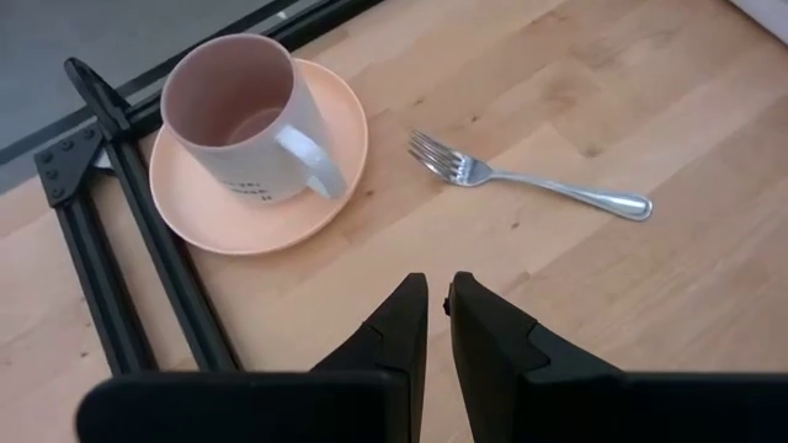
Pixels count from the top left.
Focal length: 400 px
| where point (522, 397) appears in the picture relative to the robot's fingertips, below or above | below |
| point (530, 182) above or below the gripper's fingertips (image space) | above |
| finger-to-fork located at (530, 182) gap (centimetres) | 23.2 |
